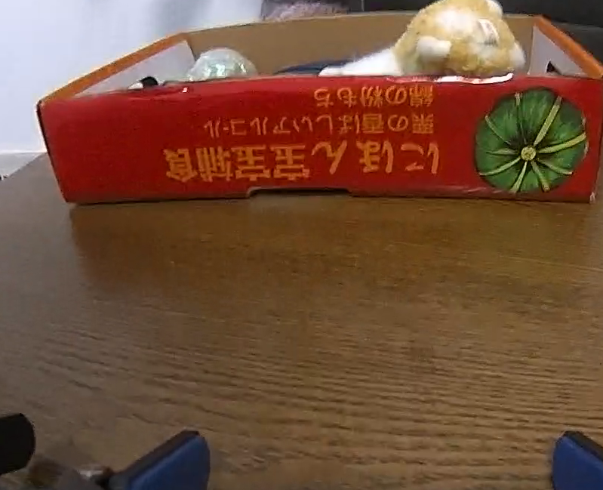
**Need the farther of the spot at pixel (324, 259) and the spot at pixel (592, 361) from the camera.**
The more distant is the spot at pixel (324, 259).

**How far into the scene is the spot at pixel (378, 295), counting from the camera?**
The camera is 8.9 inches from the spot at pixel (378, 295).

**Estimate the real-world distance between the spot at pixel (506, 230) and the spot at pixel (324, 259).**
Close to 3.5 inches.

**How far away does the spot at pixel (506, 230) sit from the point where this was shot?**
I'd estimate 10.2 inches.

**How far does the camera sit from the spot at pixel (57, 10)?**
Roughly 32.6 inches from the viewpoint.

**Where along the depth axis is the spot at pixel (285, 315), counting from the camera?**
It's roughly 8.7 inches from the lens.

